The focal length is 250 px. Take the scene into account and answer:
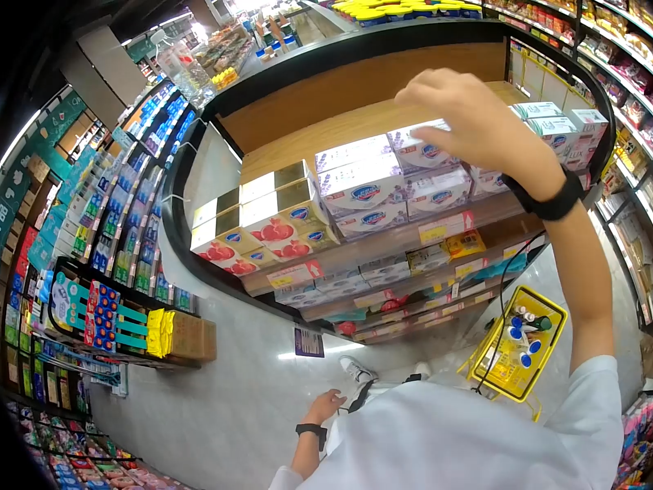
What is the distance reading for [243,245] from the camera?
0.344 m

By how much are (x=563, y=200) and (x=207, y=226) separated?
428 millimetres

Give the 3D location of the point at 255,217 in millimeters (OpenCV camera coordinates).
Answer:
(-90, -35, 305)

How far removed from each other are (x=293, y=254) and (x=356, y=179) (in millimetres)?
164

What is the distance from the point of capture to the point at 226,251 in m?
0.350

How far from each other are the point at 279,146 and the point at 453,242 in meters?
0.474

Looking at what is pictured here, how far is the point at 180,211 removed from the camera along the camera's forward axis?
329 millimetres

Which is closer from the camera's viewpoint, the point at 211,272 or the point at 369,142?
the point at 369,142

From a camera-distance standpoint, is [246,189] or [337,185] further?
[246,189]

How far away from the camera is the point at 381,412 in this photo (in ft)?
1.158

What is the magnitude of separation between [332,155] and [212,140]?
36.6 centimetres

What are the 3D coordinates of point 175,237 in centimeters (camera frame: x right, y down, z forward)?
(-22.6, -1.2, 32.3)

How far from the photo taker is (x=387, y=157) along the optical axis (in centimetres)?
27.5

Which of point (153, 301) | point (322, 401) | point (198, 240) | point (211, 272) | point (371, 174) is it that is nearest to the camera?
point (371, 174)

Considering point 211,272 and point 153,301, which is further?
point 153,301

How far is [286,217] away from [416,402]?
344 mm

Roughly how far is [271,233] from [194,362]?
191.7 centimetres

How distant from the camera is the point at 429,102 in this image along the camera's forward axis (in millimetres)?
179

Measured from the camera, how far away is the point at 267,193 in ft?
1.031

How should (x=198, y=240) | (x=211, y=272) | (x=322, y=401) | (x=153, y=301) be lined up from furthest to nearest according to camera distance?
(x=153, y=301), (x=322, y=401), (x=211, y=272), (x=198, y=240)

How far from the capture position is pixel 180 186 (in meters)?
0.336

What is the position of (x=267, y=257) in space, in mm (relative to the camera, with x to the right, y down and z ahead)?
(-92, 19, 383)

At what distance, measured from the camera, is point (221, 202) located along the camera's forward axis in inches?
13.72
